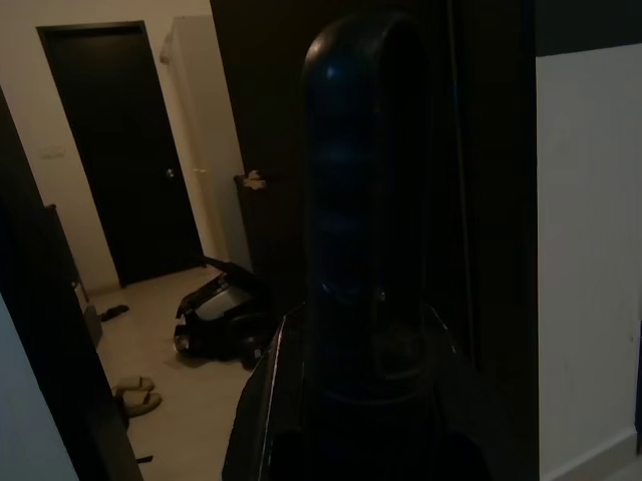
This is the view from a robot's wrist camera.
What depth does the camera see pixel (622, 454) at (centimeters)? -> 90.5 cm
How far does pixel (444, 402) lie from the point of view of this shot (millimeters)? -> 69 mm
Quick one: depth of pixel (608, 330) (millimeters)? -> 811 mm
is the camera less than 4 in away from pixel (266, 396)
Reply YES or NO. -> YES
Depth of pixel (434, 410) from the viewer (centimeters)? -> 6.8 cm
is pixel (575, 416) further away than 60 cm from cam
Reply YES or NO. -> YES
